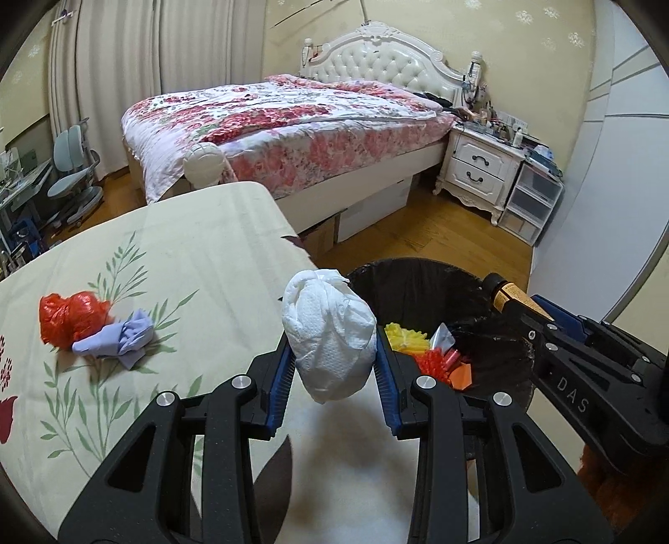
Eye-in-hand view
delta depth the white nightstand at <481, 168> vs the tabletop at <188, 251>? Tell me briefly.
Something like 119.7 cm.
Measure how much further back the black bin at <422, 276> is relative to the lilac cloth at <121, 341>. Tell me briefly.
The black bin at <422, 276> sits 22.3 cm further back.
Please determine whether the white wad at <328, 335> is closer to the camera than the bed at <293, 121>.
yes
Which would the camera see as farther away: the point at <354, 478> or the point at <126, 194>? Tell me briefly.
It's the point at <126, 194>.
